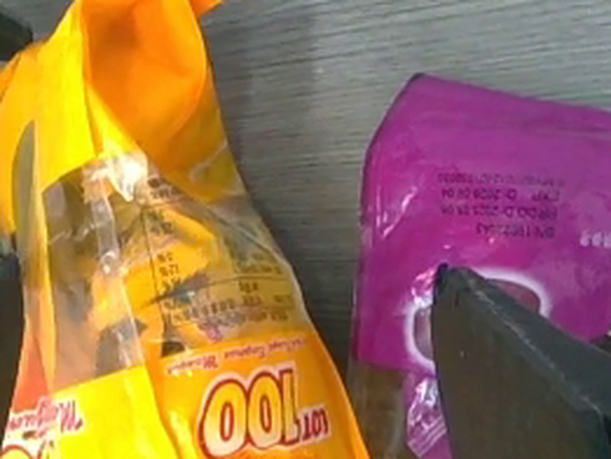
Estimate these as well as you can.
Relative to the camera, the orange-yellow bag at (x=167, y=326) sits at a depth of 21.7 cm.
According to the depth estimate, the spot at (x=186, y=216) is 22.9 cm from the camera.
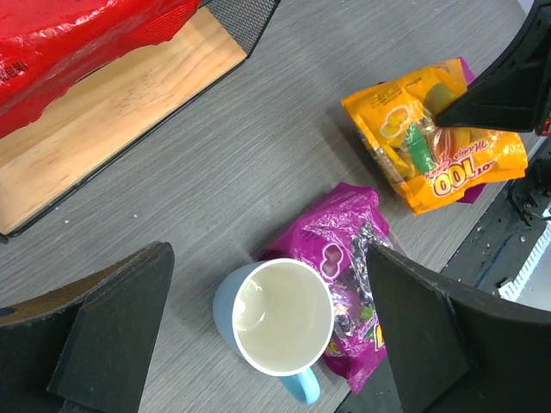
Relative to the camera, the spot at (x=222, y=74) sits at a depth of 35.9 cm.
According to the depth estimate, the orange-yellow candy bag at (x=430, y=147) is 34.2 cm from the camera.
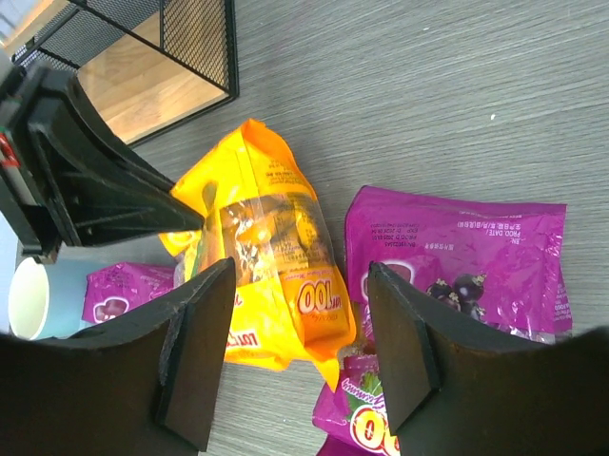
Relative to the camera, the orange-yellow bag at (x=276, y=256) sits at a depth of 21.7 cm.
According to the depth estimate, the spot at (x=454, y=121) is 26.6 cm from the camera.
